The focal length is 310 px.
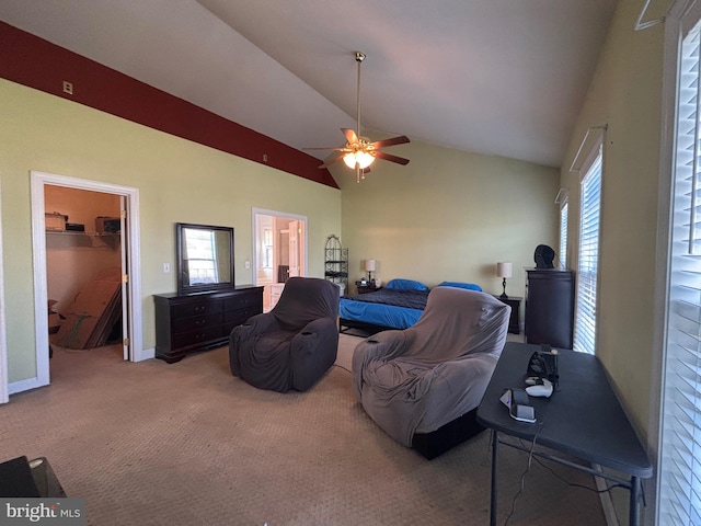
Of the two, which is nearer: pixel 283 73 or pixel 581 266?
pixel 581 266

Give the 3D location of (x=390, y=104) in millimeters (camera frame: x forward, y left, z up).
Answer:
(4262, -551, 2183)

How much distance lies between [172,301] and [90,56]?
2776 millimetres

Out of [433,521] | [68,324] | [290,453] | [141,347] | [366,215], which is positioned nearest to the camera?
[433,521]

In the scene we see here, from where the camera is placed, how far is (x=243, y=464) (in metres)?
2.02

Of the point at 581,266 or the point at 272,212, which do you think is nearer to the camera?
the point at 581,266

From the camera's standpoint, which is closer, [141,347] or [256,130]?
[141,347]

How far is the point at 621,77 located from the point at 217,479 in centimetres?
314

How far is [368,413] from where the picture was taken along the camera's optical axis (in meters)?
2.53

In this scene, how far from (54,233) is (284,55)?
14.7 ft

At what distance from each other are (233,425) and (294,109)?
15.0 ft

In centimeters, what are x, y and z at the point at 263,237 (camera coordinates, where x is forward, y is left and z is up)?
(798, 225, 67)

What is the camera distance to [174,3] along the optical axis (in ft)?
9.53

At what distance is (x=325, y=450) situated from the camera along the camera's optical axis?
214 centimetres

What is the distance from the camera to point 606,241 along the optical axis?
1776 millimetres

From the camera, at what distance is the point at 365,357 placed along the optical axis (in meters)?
2.63

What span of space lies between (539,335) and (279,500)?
92.0 inches

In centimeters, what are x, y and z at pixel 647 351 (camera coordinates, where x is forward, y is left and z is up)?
(114, -110, -33)

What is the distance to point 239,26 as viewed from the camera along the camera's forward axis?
128 inches

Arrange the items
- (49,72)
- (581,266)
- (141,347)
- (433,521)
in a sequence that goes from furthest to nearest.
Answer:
(141,347)
(49,72)
(581,266)
(433,521)

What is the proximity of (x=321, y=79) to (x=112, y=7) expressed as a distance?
2216 mm

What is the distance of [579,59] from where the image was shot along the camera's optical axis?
2.09 meters

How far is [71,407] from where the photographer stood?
106 inches
